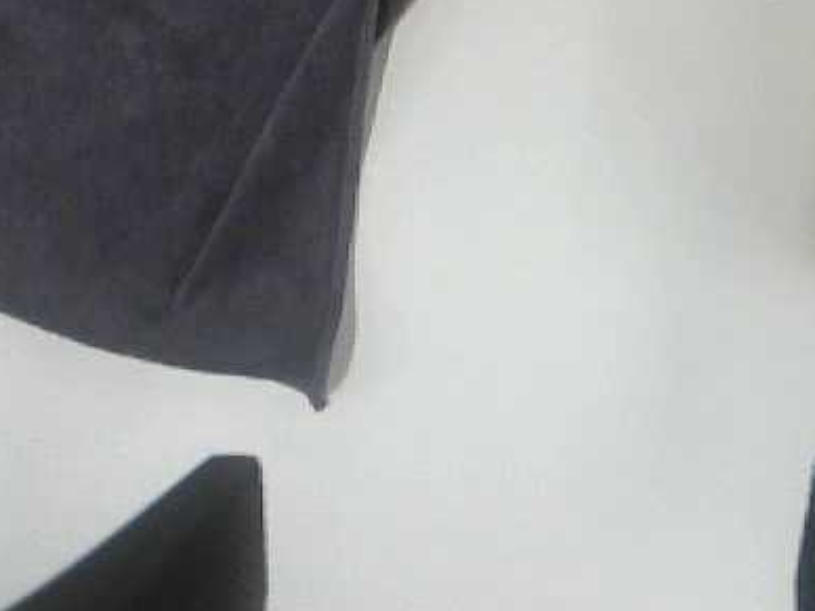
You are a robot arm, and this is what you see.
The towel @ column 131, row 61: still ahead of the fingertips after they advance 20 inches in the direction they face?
no
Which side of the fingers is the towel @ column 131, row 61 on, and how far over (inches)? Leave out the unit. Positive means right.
-5.5
